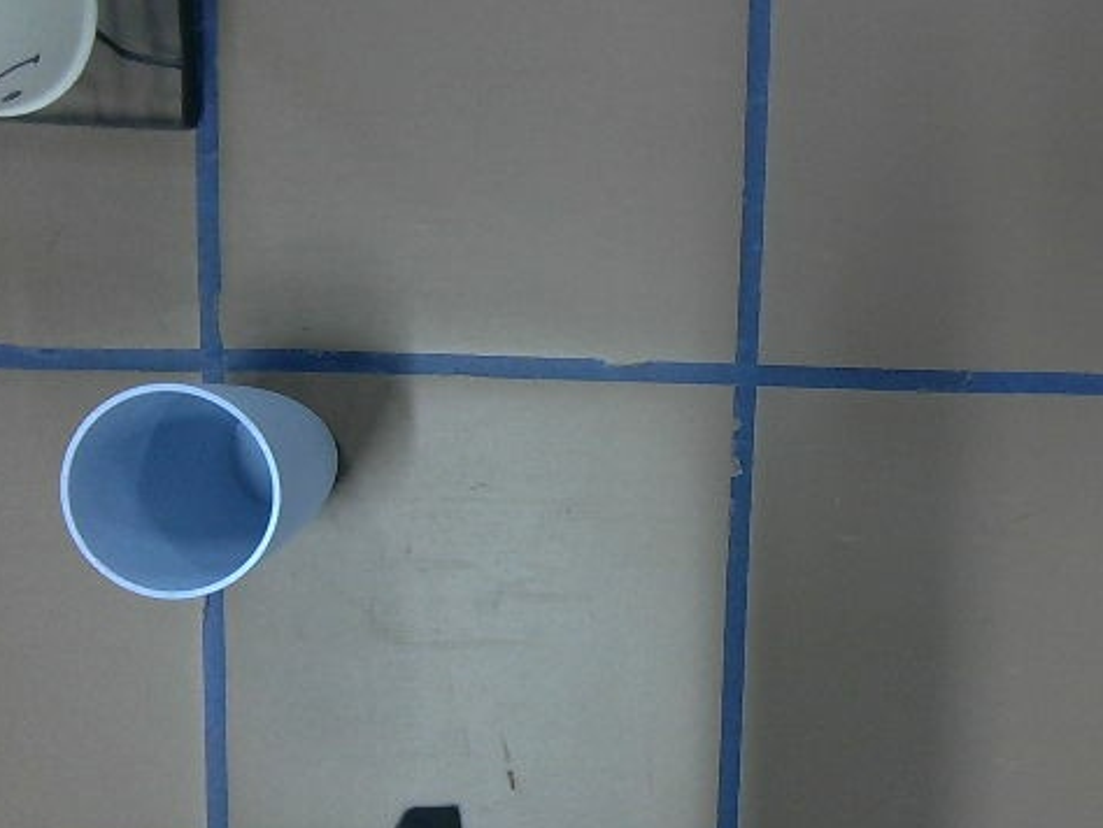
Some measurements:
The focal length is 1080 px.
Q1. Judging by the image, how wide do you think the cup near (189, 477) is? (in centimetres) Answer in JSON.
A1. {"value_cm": 9.8}

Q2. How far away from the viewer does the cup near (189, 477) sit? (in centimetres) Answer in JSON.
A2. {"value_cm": 46.4}

